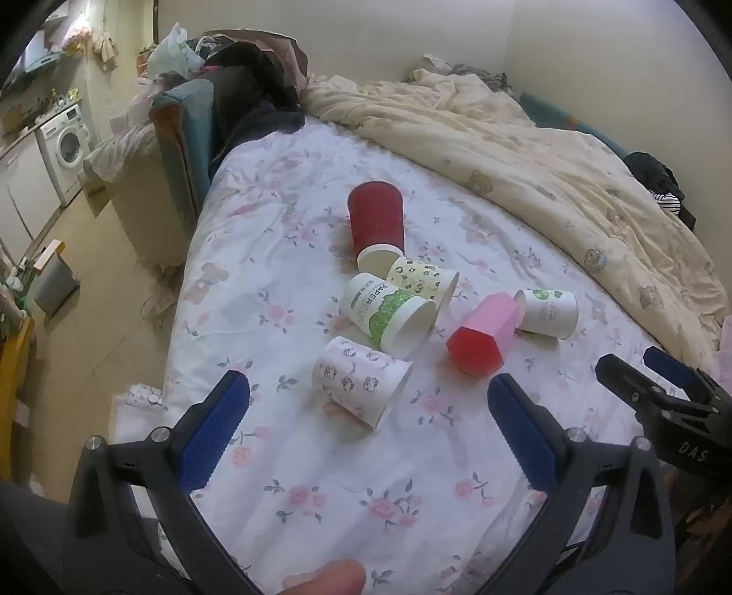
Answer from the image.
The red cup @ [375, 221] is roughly 75 mm across.
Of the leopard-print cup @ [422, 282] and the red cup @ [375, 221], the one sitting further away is the red cup.
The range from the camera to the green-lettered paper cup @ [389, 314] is 261 mm.
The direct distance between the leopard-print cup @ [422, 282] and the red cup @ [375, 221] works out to 112 mm.
